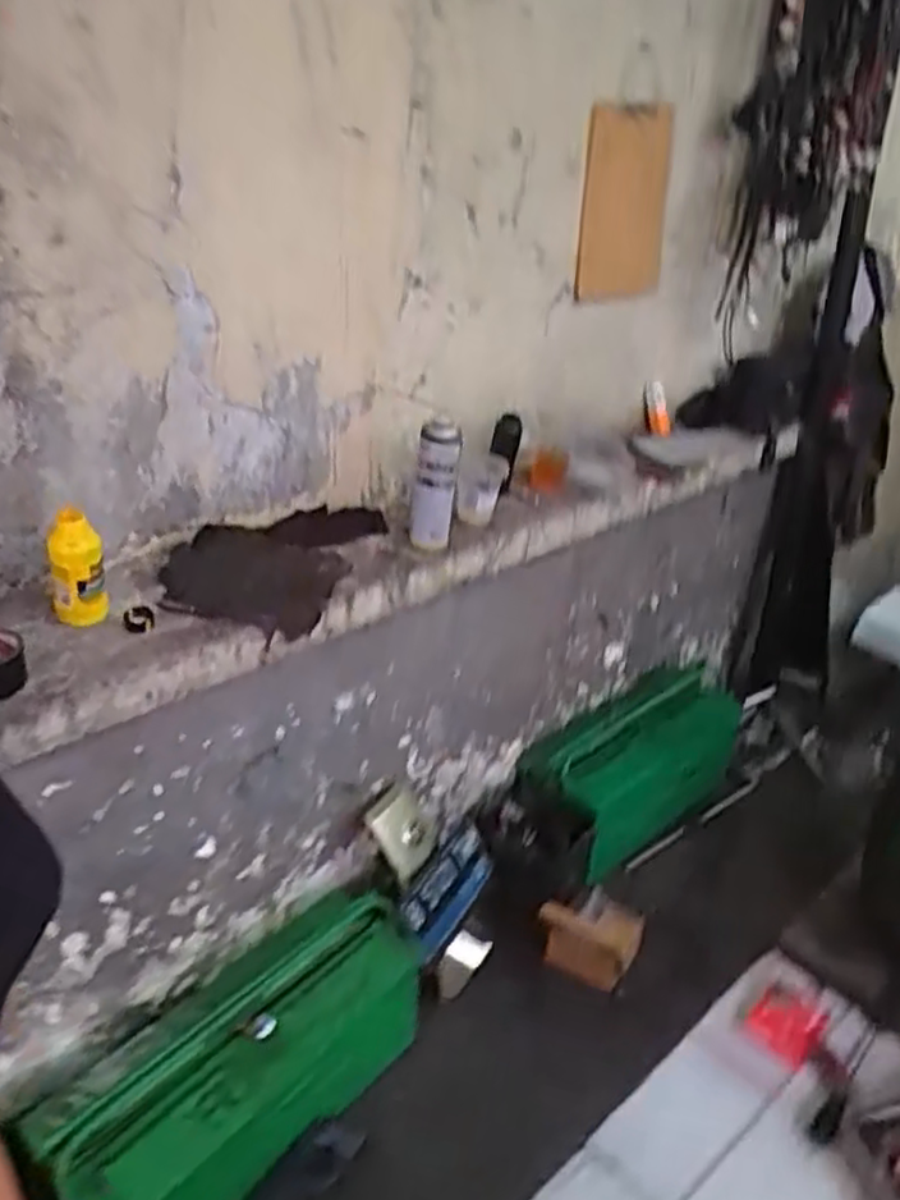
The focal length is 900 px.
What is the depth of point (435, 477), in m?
1.363
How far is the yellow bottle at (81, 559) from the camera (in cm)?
114.7
